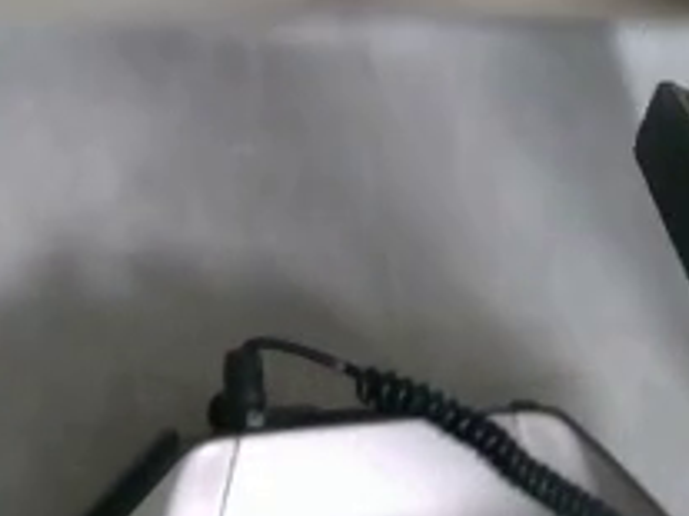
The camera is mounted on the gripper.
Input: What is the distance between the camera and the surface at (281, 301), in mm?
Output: 889
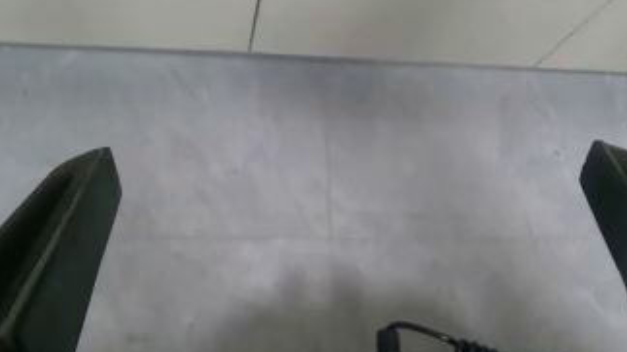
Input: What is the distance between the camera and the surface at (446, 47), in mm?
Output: 851
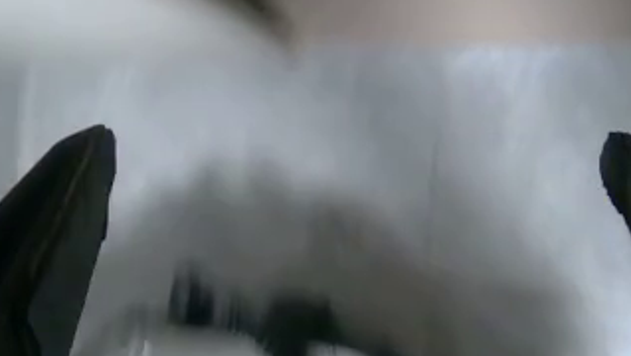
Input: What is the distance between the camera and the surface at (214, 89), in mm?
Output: 806
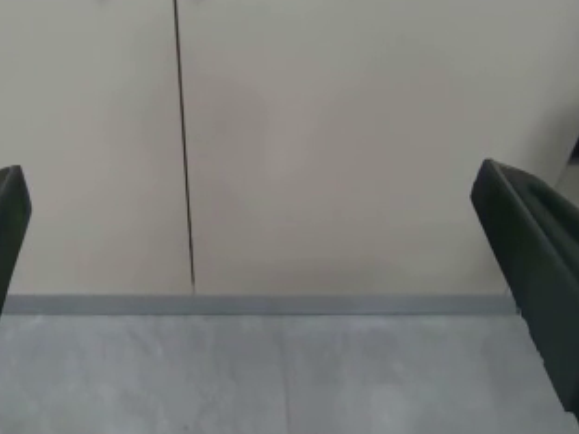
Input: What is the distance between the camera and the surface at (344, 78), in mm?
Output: 581
